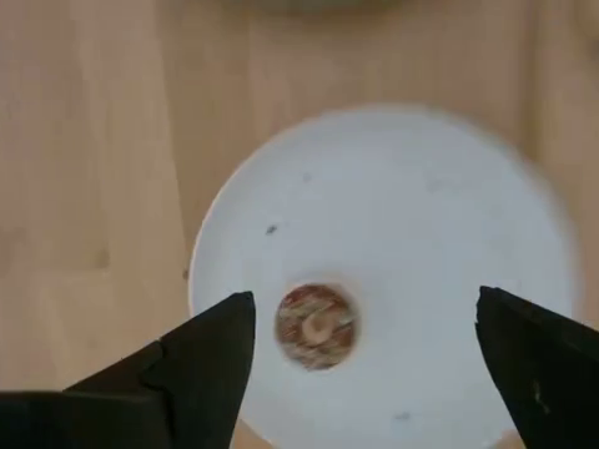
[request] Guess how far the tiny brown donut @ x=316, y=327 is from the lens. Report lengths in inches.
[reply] 8.8 inches
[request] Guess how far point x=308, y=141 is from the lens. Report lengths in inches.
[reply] 8.1 inches
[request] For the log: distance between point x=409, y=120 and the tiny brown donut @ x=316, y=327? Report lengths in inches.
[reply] 4.7 inches
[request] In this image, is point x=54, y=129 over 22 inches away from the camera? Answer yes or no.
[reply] no
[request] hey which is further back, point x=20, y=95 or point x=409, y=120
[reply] point x=20, y=95
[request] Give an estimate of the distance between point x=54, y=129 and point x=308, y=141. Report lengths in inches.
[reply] 5.8 inches
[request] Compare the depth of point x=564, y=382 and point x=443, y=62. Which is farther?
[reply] point x=443, y=62
